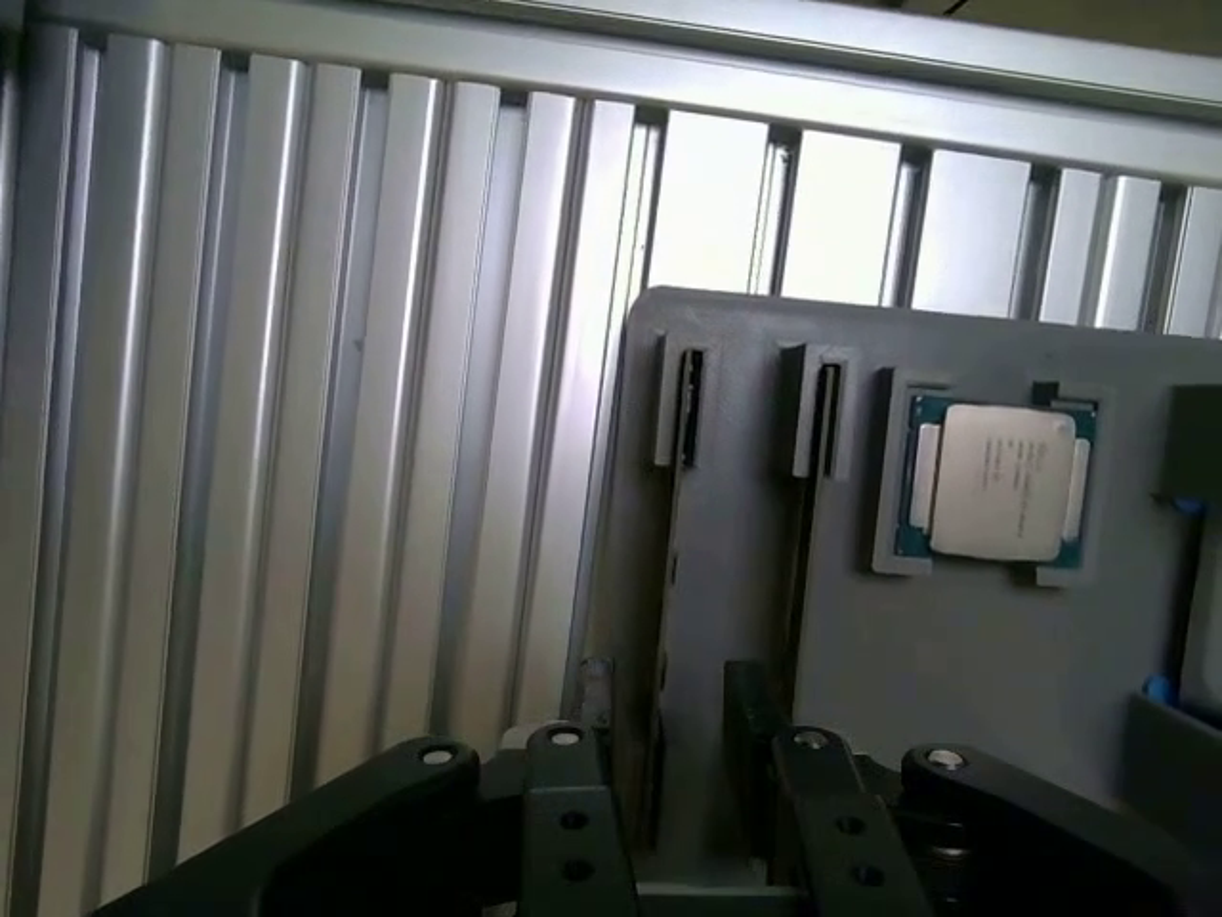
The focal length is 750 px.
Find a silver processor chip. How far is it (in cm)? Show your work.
Pixel: (1003, 486)
Edges: (995, 557), (1011, 407)
Size in pixels = sqrt((1011 - 995)**2 + (557 - 407)**2) = 151 px
Physical size ~ 4.1 cm
Depth = focal length * physical size / size in pixels = 750 * 4.1 / 151 = 20.4 cm
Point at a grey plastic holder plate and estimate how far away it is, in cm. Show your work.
Pixel: (974, 654)
Edges: (595, 573), (1171, 632)
Size in pixels = sqrt((1171 - 595)**2 + (632 - 573)**2) = 579 px
Physical size ~ 17.4 cm
Depth = focal length * physical size / size in pixels = 750 * 17.4 / 579 = 22.5 cm
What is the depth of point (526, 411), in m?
0.222
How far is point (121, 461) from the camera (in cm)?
21.9
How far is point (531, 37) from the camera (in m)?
0.217
